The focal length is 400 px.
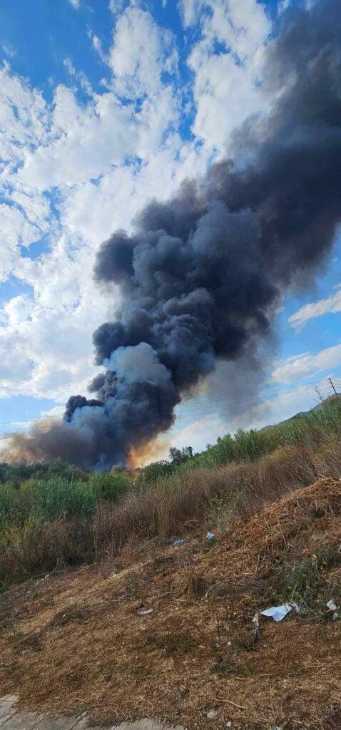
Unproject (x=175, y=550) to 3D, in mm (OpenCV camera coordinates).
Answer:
(79, 2749, 5844)

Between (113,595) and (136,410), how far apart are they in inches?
1268

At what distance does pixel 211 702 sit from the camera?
2115mm

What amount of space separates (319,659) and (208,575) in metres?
1.91

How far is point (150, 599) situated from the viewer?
13.3 feet

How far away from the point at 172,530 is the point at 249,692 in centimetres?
574

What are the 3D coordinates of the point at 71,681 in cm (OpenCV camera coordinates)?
(-70, 224, 280)

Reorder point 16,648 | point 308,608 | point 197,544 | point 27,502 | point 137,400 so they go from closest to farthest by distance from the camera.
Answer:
point 308,608 < point 16,648 < point 197,544 < point 27,502 < point 137,400

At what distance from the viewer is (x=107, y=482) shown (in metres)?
12.6

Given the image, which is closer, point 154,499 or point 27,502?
point 154,499

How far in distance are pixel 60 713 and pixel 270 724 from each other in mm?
1375

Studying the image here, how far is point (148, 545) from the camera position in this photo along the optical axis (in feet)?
22.7

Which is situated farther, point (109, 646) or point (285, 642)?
point (109, 646)

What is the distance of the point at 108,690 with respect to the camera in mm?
2525

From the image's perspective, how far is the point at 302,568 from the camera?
3.41 metres

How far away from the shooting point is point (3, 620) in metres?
4.95

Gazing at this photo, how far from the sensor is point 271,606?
3.26m

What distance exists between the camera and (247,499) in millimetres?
6641

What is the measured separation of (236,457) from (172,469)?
4532mm

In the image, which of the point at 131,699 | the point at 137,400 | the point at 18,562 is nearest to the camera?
the point at 131,699

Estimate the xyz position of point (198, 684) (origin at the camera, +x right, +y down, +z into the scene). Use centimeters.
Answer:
(17, 188, 233)

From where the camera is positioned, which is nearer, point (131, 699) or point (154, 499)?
point (131, 699)

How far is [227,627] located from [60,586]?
151 inches
